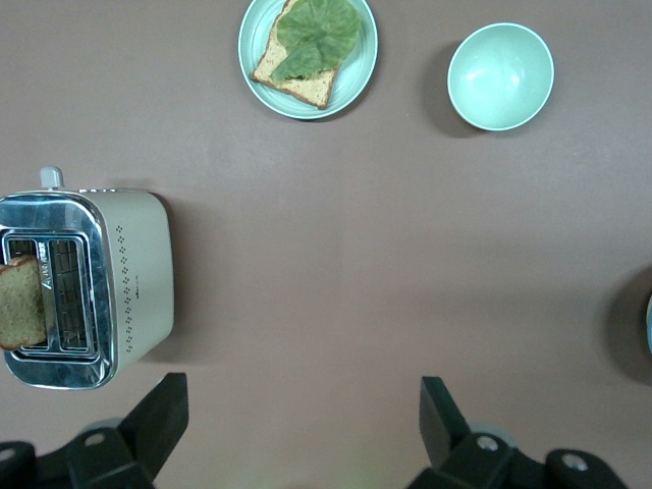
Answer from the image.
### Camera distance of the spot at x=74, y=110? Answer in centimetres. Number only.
61.8

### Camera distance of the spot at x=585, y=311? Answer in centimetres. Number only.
60.3

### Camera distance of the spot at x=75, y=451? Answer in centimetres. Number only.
10.0

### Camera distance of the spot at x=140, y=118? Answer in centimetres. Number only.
61.2

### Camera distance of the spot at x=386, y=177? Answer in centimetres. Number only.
59.7

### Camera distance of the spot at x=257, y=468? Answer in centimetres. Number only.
69.0

